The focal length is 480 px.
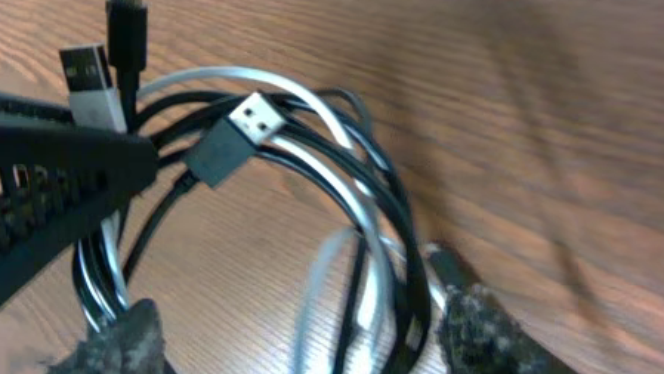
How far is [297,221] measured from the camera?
0.291 metres

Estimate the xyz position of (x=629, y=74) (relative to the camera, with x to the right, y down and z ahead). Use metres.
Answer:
(0.140, -0.053, 0.236)

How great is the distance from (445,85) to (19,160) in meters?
0.220

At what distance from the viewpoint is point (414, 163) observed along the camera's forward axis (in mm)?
269

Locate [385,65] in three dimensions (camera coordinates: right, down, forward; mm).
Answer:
(31, -73, 288)

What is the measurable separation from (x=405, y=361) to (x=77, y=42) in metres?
0.429

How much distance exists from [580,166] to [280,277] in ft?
0.556

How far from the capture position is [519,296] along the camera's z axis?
0.236 meters

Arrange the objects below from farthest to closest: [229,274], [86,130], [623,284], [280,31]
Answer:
1. [280,31]
2. [229,274]
3. [623,284]
4. [86,130]

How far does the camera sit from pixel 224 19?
35.0cm

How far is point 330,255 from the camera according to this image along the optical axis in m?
0.278

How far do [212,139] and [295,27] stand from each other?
207 mm

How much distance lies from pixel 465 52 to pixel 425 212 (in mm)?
92

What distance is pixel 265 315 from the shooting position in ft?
0.942

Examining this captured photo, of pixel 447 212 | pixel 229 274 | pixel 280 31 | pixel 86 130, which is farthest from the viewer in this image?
pixel 280 31

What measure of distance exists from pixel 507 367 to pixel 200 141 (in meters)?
0.103

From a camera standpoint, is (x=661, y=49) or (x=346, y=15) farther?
(x=346, y=15)

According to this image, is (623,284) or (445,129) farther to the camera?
(445,129)

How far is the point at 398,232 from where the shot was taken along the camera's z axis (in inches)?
5.27

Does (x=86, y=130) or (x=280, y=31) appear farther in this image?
(x=280, y=31)

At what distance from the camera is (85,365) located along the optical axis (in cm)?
6.2

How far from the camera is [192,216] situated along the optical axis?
0.324 metres

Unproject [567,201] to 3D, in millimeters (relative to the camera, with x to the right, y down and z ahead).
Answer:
(110, 7, 236)
